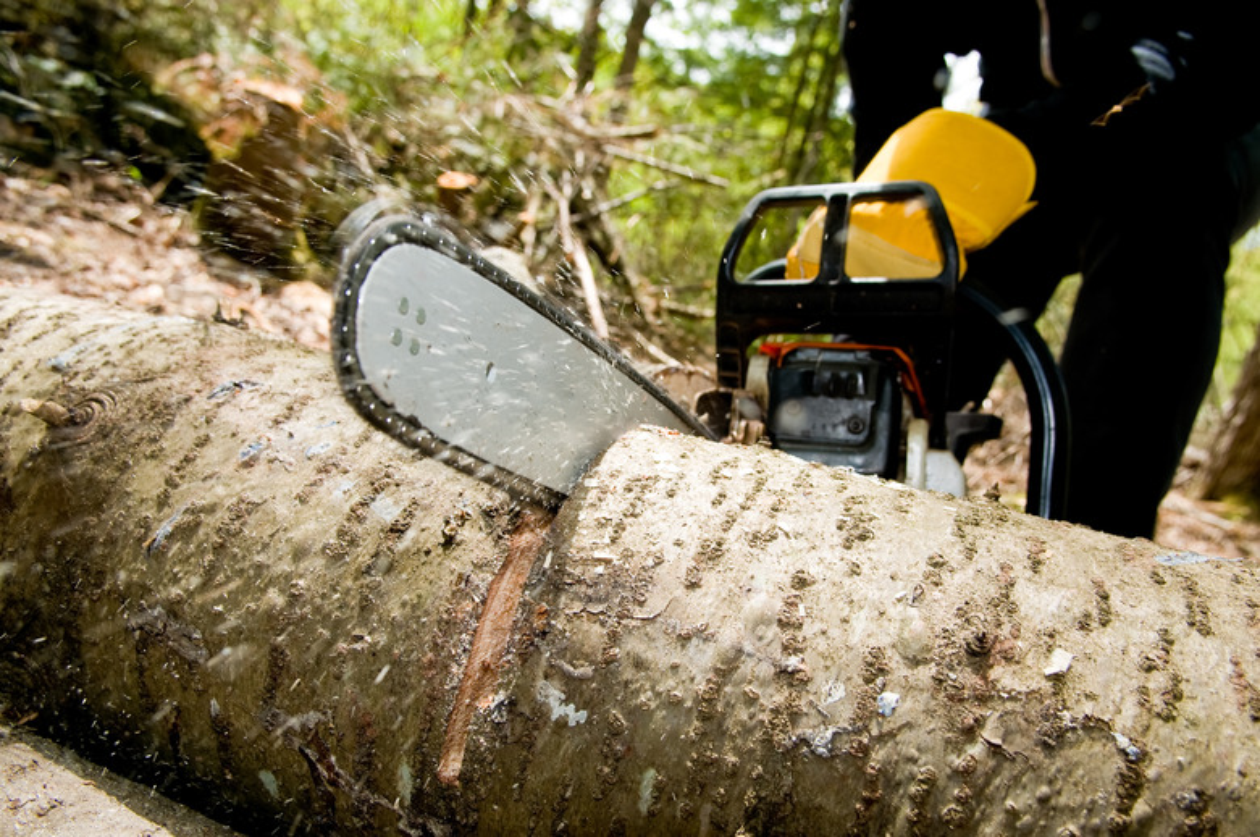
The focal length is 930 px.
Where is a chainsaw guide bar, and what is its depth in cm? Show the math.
Pixel: (480, 364)
Endpoints: (338, 280), (709, 435)
Size in pixels = sqrt((709 - 338)**2 + (435 - 280)**2) = 402 px
True size ~ 17.7 cm
Distance from the camera = focal length * true size / size in pixels = 930 * 17.7 / 402 = 40.9 cm
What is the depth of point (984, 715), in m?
0.331
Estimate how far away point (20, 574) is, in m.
0.445
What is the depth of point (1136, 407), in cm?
61.2
